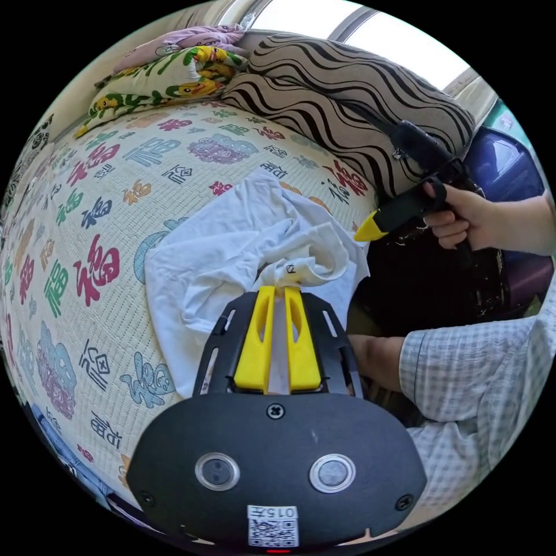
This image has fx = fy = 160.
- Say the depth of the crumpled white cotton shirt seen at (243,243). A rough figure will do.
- Approximately 26 cm.
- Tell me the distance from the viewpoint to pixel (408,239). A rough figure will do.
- Approximately 43 cm.
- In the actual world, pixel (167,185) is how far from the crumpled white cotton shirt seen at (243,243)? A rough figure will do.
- Approximately 21 cm.
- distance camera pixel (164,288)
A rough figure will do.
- Approximately 19 cm.
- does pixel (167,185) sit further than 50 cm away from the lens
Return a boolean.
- False
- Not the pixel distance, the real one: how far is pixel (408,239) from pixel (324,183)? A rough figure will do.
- Approximately 34 cm.
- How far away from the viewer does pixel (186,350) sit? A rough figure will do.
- Approximately 18 cm.
